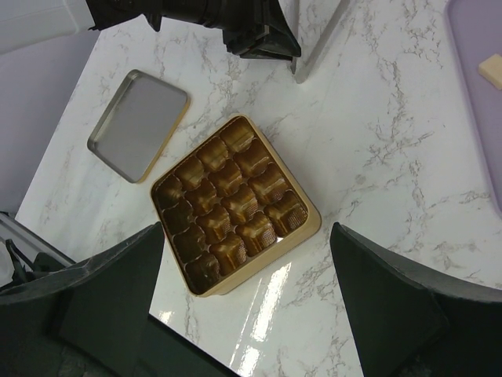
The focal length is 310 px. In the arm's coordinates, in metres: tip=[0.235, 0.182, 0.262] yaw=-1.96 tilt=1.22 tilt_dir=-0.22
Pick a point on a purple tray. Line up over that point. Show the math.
Purple tray: at (474, 20)
Where the gripper would land: (336, 265)
Offset right in the picture ≈ 0.192 m
Offset up in the picture ≈ 0.281 m
Picture right, in the arm's axes = (cos(yaw), sin(yaw)) = (cos(-1.96), sin(-1.96)) = (-0.379, -0.925)
Picture up, in the arm's axes = (-sin(yaw), cos(yaw)) = (0.925, -0.379)
Move = offset right · picture right + offset up · picture up = 0.192 · (-0.379, -0.925) + 0.281 · (0.925, -0.379) = (0.187, -0.284) m
Target = tip + move = (0.235, 0.182) + (0.187, -0.284) = (0.422, -0.102) m
Distance to move = √(0.187² + (-0.284)²) = 0.340 m
Already lined up (within 0.02 m)? 0.340 ≥ 0.02, so no
